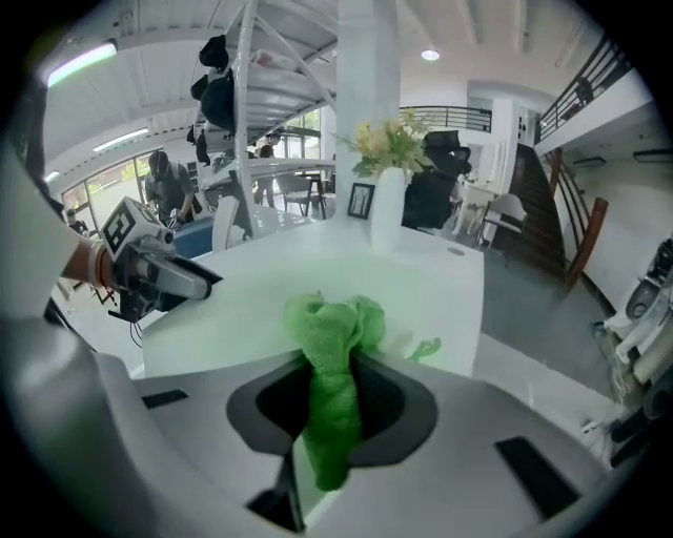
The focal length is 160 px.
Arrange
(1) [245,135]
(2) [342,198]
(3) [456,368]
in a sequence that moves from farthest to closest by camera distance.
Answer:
(2) [342,198] → (1) [245,135] → (3) [456,368]

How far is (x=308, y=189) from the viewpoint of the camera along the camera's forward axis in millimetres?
1471

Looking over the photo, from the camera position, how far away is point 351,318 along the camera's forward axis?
0.098 m

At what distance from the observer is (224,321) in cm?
20.1

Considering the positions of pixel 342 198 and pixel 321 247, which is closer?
pixel 321 247

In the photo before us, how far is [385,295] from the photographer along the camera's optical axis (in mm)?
259

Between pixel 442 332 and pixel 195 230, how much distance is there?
1617 mm

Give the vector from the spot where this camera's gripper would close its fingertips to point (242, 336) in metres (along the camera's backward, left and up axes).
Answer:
(-0.076, 0.121, -0.036)

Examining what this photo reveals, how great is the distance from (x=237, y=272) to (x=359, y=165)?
38.4 cm

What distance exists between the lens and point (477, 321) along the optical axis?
20.2cm

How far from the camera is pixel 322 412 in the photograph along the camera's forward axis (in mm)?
74

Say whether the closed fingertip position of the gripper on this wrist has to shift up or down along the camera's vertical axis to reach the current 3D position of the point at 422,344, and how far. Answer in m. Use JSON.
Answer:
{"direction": "down", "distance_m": 0.043}

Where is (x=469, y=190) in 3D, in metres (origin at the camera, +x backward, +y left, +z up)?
(-1.719, -1.847, 1.120)

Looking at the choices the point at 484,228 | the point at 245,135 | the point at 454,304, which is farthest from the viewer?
the point at 484,228

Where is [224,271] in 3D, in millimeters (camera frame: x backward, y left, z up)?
(-321, 266, -4)

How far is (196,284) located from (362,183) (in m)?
0.697

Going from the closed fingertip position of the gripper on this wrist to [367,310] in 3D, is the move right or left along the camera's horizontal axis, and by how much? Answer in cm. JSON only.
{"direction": "right", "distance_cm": 2.7}

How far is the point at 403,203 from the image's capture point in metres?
0.337

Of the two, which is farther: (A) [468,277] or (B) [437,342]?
(A) [468,277]

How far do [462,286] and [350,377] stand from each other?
31.8 centimetres

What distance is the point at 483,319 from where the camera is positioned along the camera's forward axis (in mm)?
202

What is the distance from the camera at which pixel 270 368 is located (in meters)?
0.070

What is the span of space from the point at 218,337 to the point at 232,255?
28.4 cm

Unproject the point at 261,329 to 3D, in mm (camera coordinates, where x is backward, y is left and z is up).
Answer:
(-195, 106, -81)

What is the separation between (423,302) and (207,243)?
1542mm

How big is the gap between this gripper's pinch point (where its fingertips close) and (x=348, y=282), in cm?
18.9
